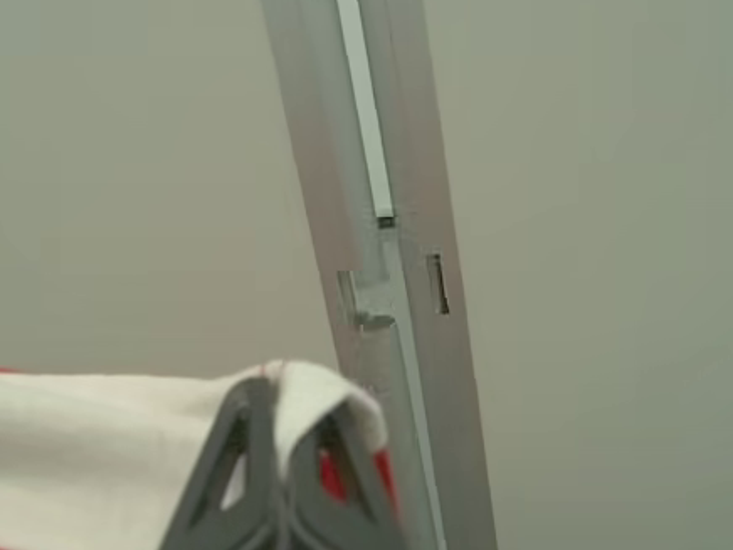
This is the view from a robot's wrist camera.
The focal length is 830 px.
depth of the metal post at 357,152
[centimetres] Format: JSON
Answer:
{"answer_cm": 46}
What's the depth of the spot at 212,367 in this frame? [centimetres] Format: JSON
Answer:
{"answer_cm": 50}
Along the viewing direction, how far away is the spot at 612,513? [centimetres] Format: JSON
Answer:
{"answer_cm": 50}
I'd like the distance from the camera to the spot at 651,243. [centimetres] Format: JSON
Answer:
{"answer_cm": 46}
